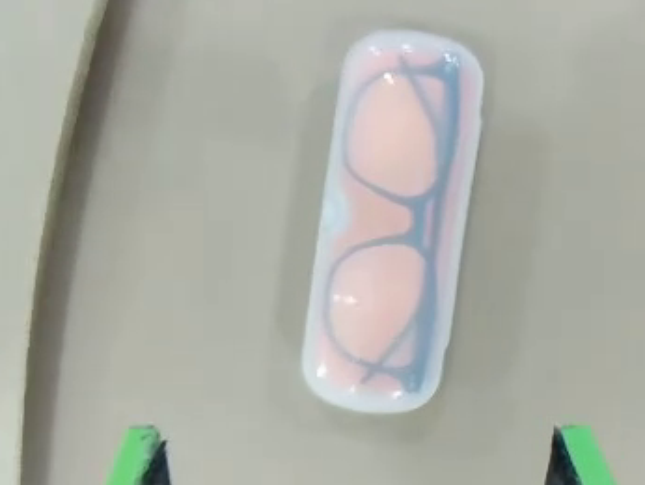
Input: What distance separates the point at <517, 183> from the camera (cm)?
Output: 29.3 cm
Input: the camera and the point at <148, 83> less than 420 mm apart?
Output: yep
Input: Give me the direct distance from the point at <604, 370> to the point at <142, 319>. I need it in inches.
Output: 8.6 in
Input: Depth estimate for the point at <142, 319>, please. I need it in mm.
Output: 308 mm
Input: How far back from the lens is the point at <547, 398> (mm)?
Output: 294 mm
